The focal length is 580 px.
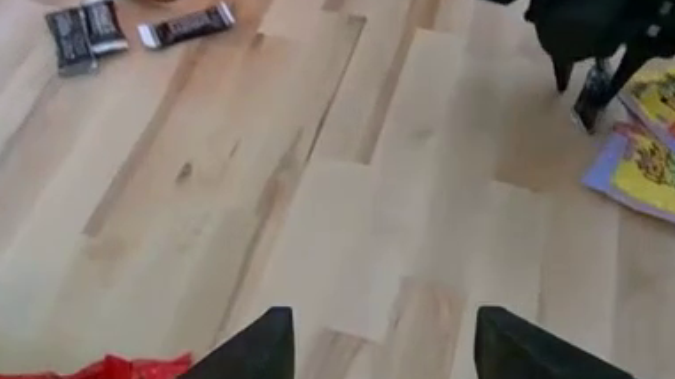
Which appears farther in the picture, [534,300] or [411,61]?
[411,61]

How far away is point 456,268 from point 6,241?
0.309 m

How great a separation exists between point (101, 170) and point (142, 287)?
10.6 cm

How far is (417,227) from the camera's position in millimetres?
394

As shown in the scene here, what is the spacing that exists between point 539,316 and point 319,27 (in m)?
0.304

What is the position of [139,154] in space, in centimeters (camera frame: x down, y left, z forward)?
(-2.6, 14.9, 43.3)

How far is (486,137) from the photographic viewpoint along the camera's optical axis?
1.438ft

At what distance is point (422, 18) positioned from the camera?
516mm

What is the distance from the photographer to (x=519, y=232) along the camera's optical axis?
390mm

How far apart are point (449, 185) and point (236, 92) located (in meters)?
0.185

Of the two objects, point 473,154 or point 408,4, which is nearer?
point 473,154

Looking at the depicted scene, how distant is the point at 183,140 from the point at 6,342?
7.25 inches

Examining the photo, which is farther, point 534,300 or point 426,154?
point 426,154

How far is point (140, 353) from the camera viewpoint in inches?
13.65

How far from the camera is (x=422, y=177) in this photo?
1.370ft

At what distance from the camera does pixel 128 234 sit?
39.5 cm

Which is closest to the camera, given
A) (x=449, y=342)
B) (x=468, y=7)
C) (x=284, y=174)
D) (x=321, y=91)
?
(x=449, y=342)

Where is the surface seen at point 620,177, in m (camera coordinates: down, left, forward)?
(-0.008, -0.201, 0.407)

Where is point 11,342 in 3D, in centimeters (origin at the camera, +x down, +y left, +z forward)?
(9.6, 20.5, 35.2)

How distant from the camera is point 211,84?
0.474 meters

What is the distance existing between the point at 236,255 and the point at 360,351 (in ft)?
0.346

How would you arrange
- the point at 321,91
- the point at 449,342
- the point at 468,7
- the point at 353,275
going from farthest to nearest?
1. the point at 468,7
2. the point at 321,91
3. the point at 353,275
4. the point at 449,342

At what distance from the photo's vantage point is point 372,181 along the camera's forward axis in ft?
1.366
